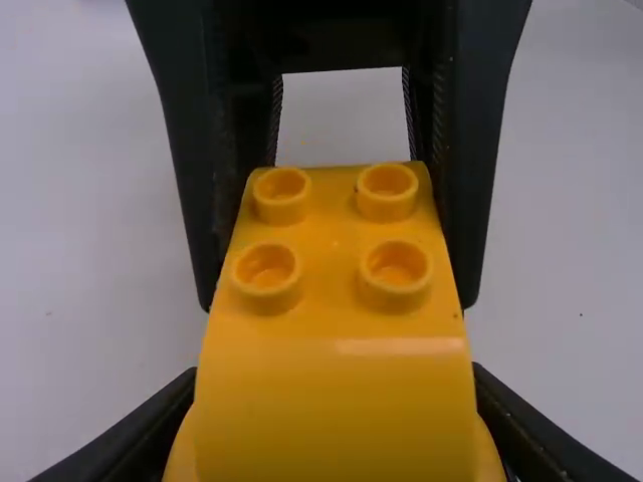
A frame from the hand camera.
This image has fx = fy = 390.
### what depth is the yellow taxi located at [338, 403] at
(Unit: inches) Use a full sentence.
The range from the camera to the yellow taxi located at [338, 403] is 1.9 in.

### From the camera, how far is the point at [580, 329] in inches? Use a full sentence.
From the viewpoint of this photo, the point at [580, 329] is 4.8 in away.

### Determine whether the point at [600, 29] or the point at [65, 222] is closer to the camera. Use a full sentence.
Of the two, the point at [600, 29] and the point at [65, 222], the one nearest the camera is the point at [65, 222].

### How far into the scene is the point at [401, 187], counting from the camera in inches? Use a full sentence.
Seen from the camera, the point at [401, 187] lies at a depth of 2.7 in.

